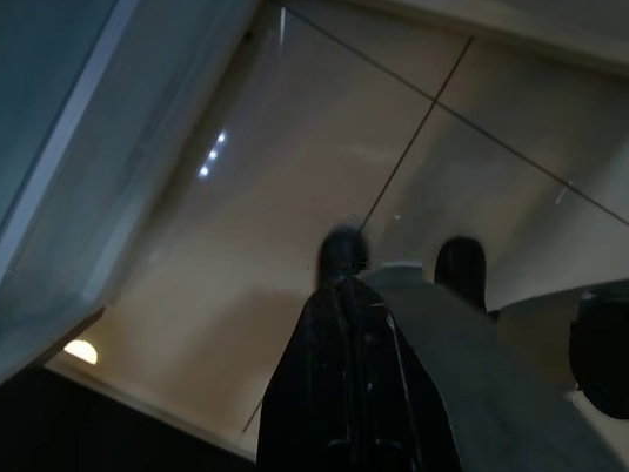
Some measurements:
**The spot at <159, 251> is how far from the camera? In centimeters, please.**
64.6 centimeters

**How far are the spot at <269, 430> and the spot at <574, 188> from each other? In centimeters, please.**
71.0 centimeters

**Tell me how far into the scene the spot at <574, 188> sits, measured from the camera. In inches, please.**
26.2 inches

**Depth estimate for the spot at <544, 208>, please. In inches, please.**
26.3 inches

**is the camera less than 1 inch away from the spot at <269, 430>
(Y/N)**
N

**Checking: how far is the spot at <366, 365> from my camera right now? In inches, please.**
2.9 inches

